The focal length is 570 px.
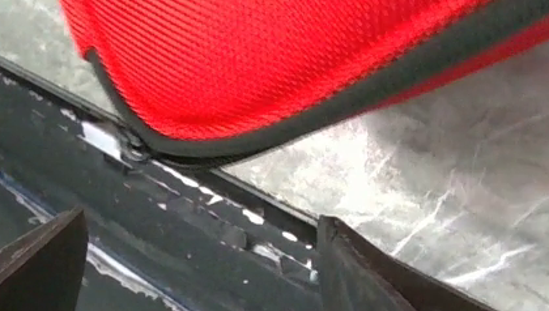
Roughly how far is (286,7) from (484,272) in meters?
0.13

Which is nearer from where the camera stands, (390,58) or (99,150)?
(390,58)

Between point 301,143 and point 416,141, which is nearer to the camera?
point 416,141

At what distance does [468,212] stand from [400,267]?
0.326 feet

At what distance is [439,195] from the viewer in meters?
0.20

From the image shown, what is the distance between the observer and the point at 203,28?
4.82 inches

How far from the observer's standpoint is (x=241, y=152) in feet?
0.41

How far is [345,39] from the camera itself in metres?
0.11

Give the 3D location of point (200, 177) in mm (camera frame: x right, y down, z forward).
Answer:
(-34, 10, 254)

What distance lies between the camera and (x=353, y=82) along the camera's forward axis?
108mm

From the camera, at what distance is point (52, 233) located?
0.12 metres

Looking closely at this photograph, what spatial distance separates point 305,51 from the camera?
112mm

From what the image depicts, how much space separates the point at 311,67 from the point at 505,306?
12.9cm

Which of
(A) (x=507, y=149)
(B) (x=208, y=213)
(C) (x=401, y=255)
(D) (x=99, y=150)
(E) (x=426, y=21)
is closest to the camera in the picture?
(E) (x=426, y=21)

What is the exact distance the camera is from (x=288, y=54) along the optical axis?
0.372ft

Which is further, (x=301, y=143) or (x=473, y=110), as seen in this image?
(x=301, y=143)

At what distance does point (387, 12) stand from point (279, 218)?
5.71 inches

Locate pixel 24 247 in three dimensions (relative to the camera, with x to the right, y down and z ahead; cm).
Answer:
(-5.1, 1.9, 11.1)

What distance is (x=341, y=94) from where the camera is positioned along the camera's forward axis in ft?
0.36

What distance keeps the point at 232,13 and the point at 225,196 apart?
14.0cm

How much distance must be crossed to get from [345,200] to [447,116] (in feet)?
0.16

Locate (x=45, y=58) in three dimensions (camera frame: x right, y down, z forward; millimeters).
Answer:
(-123, -52, 293)

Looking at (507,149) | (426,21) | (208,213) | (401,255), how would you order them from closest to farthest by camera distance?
(426,21), (507,149), (401,255), (208,213)
